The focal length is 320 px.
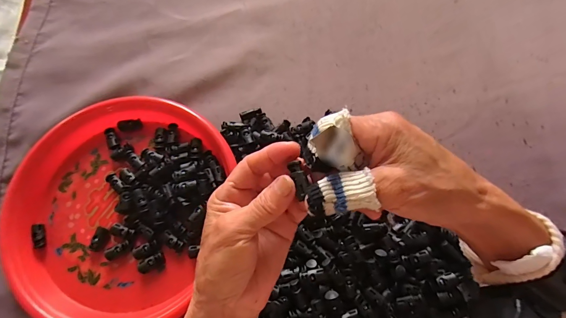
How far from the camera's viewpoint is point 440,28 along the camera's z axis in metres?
0.431

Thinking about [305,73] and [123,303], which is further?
[305,73]

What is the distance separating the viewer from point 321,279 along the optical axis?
312mm

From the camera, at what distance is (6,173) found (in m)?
0.385

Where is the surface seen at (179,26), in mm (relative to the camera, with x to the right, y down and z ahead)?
(-144, -185, 441)

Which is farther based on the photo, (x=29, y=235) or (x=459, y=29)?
(x=459, y=29)

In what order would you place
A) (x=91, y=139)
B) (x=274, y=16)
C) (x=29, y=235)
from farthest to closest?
(x=274, y=16) → (x=91, y=139) → (x=29, y=235)

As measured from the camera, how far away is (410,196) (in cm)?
18.5

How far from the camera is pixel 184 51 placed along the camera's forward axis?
0.427 m

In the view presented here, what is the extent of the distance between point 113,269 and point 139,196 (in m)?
0.084

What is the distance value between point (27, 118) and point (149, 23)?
200 millimetres

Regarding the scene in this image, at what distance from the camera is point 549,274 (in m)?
0.197

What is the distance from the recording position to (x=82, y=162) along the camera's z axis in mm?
385

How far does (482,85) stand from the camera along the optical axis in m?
0.403

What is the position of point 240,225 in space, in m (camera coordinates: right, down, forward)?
(-0.028, 0.043, 0.207)

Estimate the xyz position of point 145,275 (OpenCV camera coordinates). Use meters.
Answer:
(-0.151, 0.128, 0.346)

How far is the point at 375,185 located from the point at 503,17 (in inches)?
15.70

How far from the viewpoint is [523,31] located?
42.0 centimetres

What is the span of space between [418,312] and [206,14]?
1.490ft

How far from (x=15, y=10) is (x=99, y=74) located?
183mm

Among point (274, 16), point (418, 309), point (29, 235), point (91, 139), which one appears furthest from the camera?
point (274, 16)

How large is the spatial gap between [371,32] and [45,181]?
0.446 metres

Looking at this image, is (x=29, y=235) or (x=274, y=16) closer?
(x=29, y=235)
